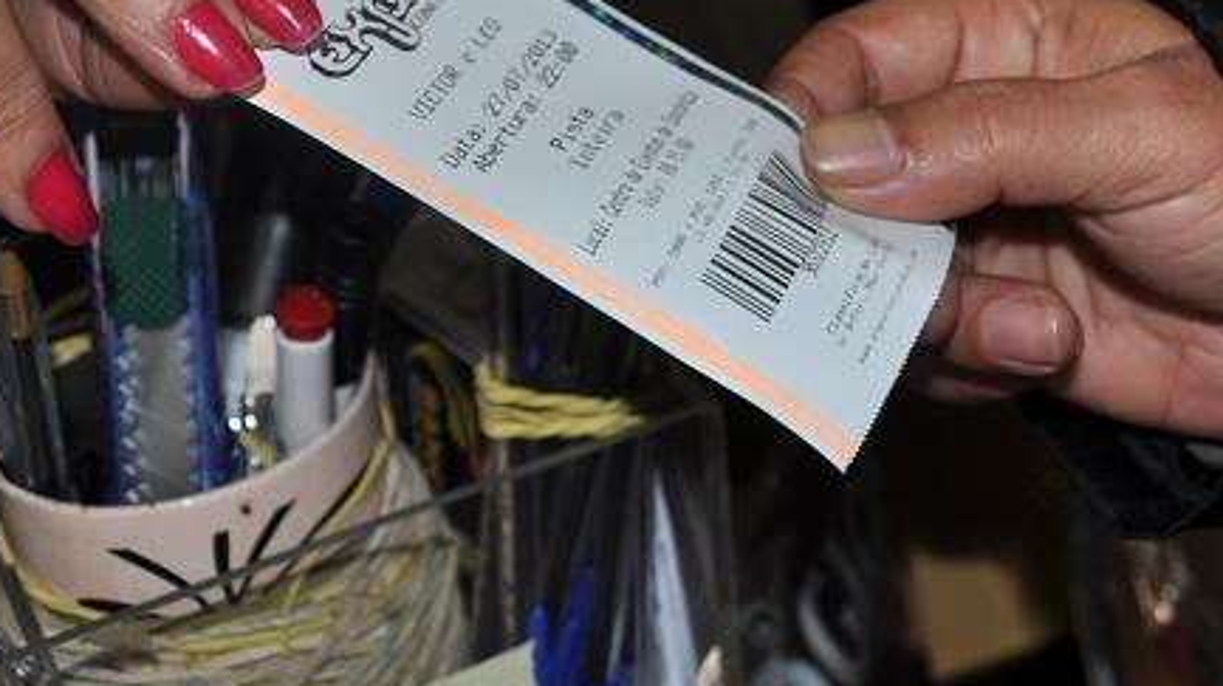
> What is the depth value of the paper ticket with barcode at x=611, y=170? A rough figure will do.
Roughly 48 centimetres
> Quick one: depth of point x=518, y=334? A rough figure will do.
Roughly 50 centimetres
> Point x=925, y=151 or the pen cup, farther from camera?
Point x=925, y=151
> What depth does the camera see point x=394, y=636 at? A rough figure will do.
Roughly 48 centimetres
